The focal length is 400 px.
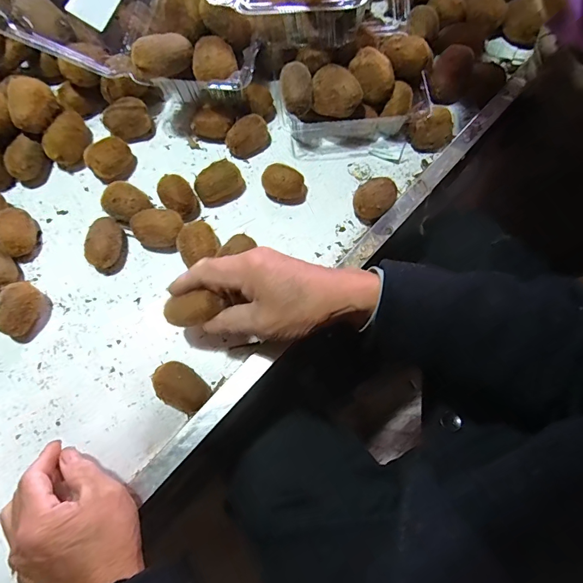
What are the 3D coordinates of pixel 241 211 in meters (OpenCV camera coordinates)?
(-0.058, -0.092, 0.465)

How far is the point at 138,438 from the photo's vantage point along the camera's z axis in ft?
1.283

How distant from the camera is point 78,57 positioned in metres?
0.430

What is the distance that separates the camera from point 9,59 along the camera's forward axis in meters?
0.469

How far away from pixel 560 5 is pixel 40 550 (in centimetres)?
52.0

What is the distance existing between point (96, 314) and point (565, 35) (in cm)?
47.0

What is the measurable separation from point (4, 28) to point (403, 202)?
43.8 cm

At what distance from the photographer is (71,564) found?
0.291 m

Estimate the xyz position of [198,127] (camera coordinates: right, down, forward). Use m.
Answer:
(-0.109, -0.191, 0.470)

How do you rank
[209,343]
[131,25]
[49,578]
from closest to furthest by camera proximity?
[49,578], [209,343], [131,25]

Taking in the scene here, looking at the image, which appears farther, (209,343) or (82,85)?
(82,85)

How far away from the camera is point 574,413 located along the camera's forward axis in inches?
11.72

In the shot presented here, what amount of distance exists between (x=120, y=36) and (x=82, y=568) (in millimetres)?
523

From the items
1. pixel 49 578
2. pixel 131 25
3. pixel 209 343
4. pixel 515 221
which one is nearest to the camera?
pixel 49 578

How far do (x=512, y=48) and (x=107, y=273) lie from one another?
0.573 metres

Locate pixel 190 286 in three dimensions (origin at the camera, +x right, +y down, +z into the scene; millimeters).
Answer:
(-86, -4, 345)

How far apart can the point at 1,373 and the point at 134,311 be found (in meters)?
0.140

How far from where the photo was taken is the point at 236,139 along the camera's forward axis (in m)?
0.469

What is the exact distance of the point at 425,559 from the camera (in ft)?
0.671

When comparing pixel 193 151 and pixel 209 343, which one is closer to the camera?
pixel 209 343

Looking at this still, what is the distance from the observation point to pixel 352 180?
48.0cm

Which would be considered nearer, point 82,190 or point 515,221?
point 82,190

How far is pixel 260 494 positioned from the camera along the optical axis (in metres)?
0.439
